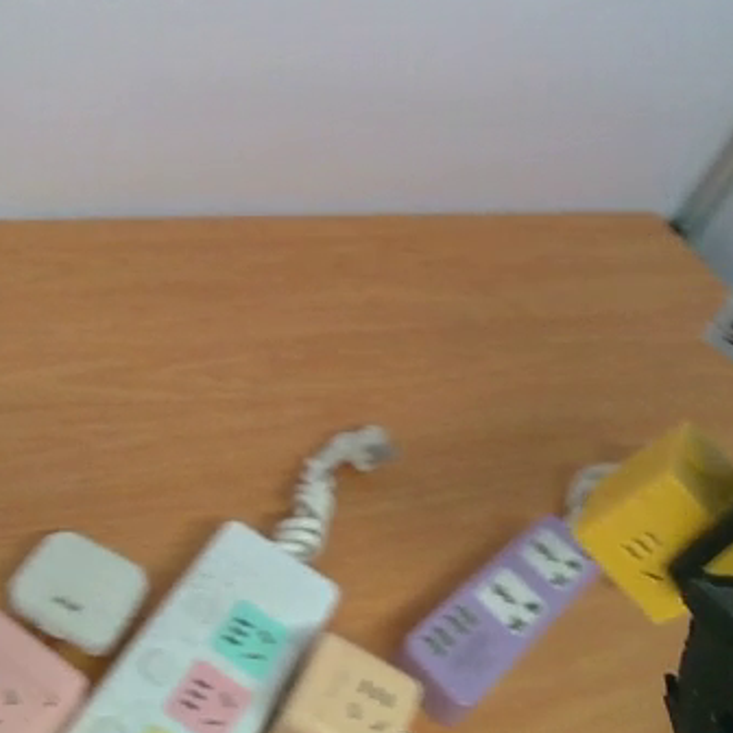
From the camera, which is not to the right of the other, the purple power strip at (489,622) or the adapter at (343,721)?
the adapter
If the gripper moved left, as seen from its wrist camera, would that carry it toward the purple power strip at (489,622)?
no
